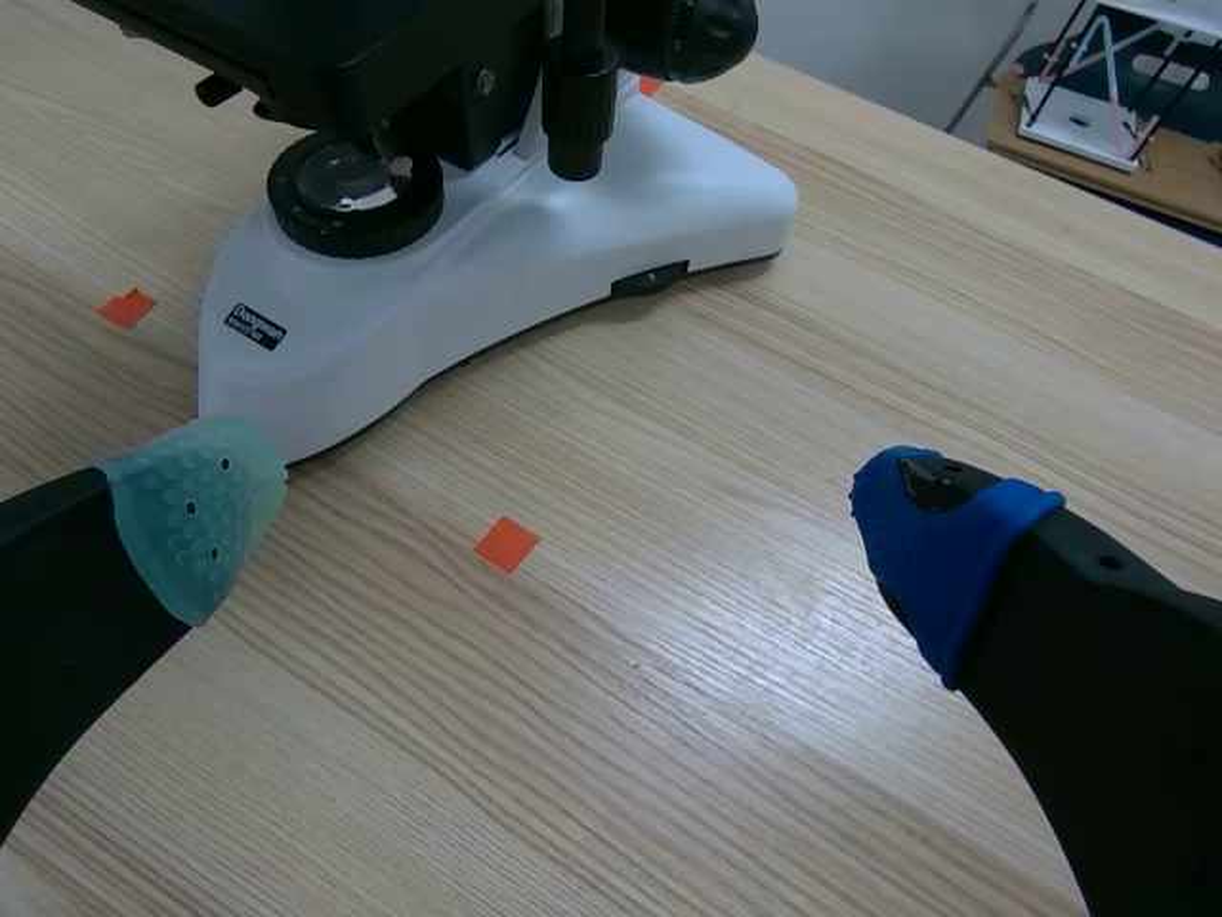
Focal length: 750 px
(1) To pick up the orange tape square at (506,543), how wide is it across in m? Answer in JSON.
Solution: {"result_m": 0.019}
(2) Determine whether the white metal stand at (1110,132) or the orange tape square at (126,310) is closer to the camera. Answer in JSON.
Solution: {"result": "orange tape square"}
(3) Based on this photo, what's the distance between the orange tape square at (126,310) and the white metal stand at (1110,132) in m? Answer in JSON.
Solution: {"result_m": 1.172}
